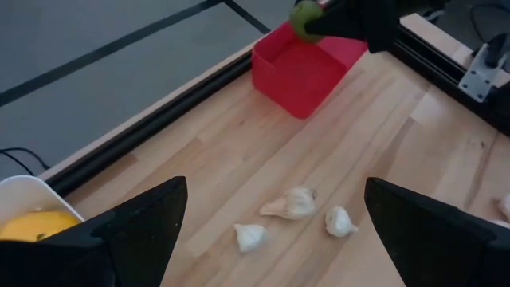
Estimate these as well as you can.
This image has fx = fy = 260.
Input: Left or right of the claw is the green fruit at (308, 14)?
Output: right
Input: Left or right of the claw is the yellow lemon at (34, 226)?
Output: left
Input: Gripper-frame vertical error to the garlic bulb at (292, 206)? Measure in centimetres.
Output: down: 11.3cm
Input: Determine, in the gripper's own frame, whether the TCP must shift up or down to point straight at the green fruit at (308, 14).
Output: up
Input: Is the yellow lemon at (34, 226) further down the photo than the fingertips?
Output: yep
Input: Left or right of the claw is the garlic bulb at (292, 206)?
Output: right
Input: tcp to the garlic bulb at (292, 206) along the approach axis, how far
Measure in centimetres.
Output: approximately 16.0cm
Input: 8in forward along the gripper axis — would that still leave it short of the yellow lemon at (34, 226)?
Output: nope
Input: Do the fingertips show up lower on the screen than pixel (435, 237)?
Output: nope
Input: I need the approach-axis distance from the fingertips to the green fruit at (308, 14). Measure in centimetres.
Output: approximately 26.3cm
